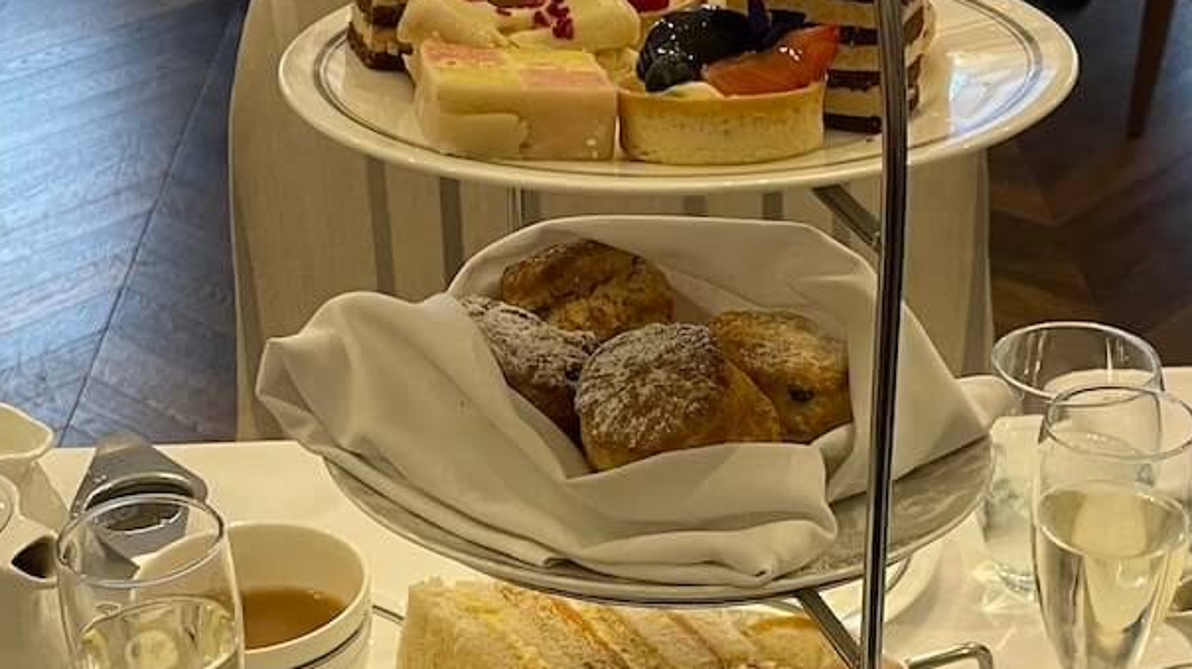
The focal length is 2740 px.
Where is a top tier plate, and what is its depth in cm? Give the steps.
Position in the image: (950, 121)
Endpoints: (304, 121), (1072, 87)
Size in pixels = sqrt((1072 - 304)^2 + (121 - 87)^2) = 769 px
True size: about 25.8 cm
Distance from the camera = focal length * true size / size in pixels = 2740 * 25.8 / 769 = 91.9 cm
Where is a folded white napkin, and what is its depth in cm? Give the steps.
Position in the image: (537, 480)
Endpoints: (265, 407), (983, 413)
Size in pixels = sqrt((983 - 265)^2 + (413 - 407)^2) = 718 px
True size: about 22.6 cm
Distance from the camera = focal length * true size / size in pixels = 2740 * 22.6 / 718 = 86.2 cm
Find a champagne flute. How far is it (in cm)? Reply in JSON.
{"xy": [1100, 571], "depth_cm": 94.1}
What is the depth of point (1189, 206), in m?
2.783
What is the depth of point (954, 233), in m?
1.545
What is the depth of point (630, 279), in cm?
96.5
